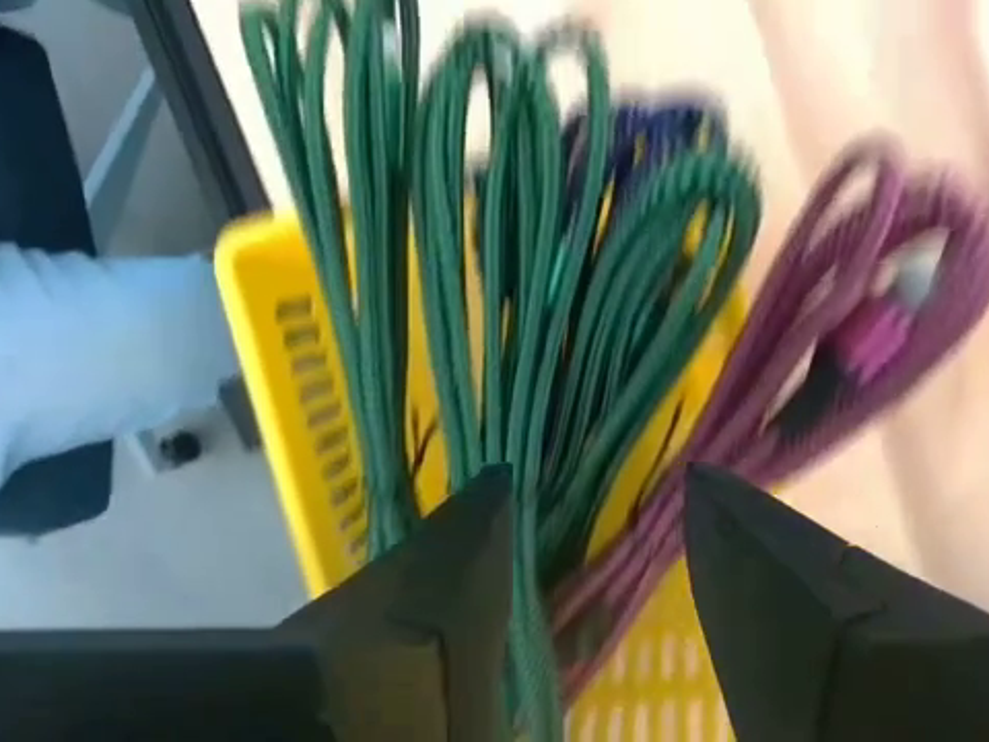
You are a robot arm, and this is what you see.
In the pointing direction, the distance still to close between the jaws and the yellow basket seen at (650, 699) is 1.7 inches.
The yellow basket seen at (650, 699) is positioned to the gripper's right.
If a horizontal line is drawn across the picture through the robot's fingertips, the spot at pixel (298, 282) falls above it.
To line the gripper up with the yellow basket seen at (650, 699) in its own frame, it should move 0.8 inches to the right and 3.6 inches down.
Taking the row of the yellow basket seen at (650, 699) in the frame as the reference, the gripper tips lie above it.
